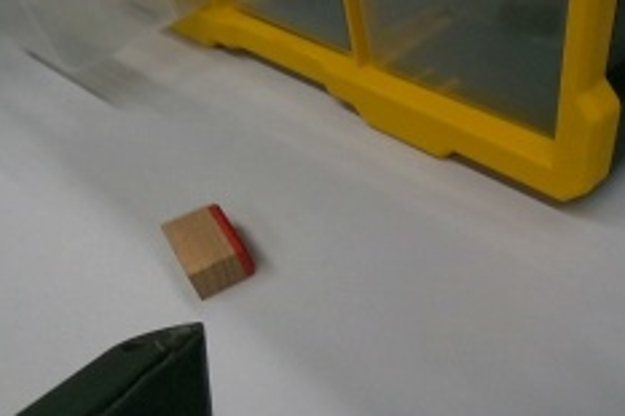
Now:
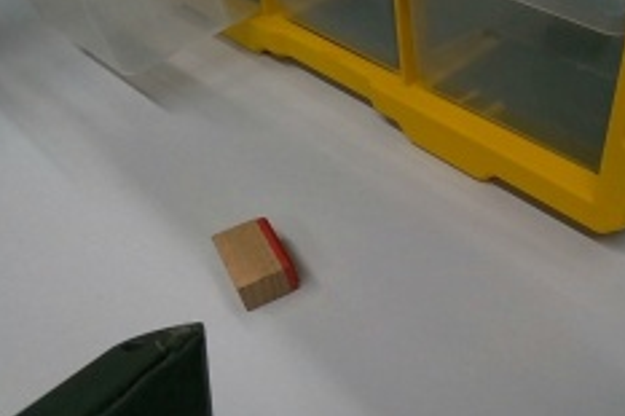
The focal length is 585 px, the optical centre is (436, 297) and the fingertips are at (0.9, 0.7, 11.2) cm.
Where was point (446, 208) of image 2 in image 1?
[406, 186]
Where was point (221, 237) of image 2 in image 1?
[171, 226]
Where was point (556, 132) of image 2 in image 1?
[513, 104]
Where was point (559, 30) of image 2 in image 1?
[512, 8]
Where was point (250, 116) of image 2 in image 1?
[202, 109]
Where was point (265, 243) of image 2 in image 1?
[217, 229]
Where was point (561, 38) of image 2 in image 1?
[515, 15]
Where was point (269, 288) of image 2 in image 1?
[223, 275]
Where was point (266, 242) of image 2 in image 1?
[219, 229]
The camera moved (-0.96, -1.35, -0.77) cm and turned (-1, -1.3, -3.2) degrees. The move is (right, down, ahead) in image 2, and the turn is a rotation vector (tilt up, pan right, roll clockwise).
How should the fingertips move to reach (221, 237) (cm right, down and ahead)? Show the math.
In image 1: (171, 226)
Lens distortion: small
Corrected for the turn = (171, 226) rotated by (1, 1.3, 3.2) degrees = (191, 202)
Disparity in y = 202 - 237 = -35 px
Pixels from centre = 202 - 297 = -95 px
Depth = (focal length · move down - pixels from centre · move ahead) / disparity = (585 · (-1.35) - (-95) · (-0.77)) / (-35) = (-789.75 - 73.15) / (-35) = -862.9 / (-35) = 24.7 cm
Right of the camera = (x - centre x) · depth / focal length = (221 - 436) · 24.7 / 585 = -9.1 cm
Down from the camera = (y - centre y) · depth / focal length = (237 - 297) · 24.7 / 585 = -2.5 cm
From the fingertips = (right, down, depth) - fingertips = (-9.1, -2.5, 24.7) - (0.9, 0.7, 11.2) = (-10.0, -3.2, 13.5) cm
Between the fingers? no
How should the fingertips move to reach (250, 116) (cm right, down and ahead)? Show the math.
In image 1: (202, 109)
Lens distortion: small
Corrected for the turn = (202, 109) rotated by (1, 1.3, 3.2) degrees = (227, 87)
Disparity in y = 87 - 116 = -29 px
Pixels from centre = 87 - 297 = -210 px
Depth = (focal length · move down - pixels from centre · move ahead) / disparity = (585 · (-1.35) - (-210) · (-0.77)) / (-29) = (-789.75 - 161.7) / (-29) = -951.45 / (-29) = 32.8 cm
Right of the camera = (x - centre x) · depth / focal length = (250 - 436) · 32.8 / 585 = -10.4 cm
Down from the camera = (y - centre y) · depth / focal length = (116 - 297) · 32.8 / 585 = -10.1 cm
From the fingertips = (right, down, depth) - fingertips = (-10.4, -10.1, 32.8) - (0.9, 0.7, 11.2) = (-11.3, -10.8, 21.6) cm
Between the fingers? no
